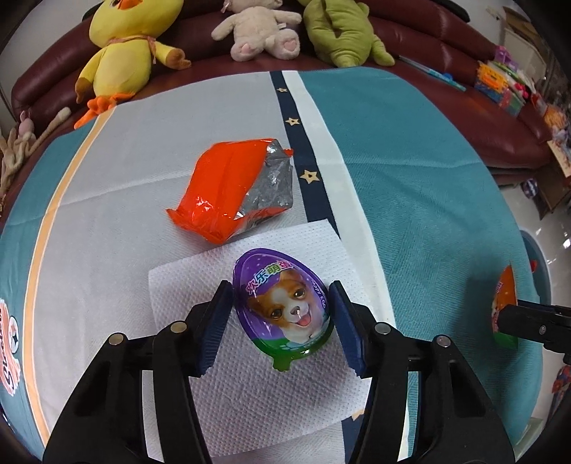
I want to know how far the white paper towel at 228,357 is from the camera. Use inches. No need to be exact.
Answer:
4 inches
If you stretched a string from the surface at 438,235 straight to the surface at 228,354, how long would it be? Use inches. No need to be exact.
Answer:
7 inches
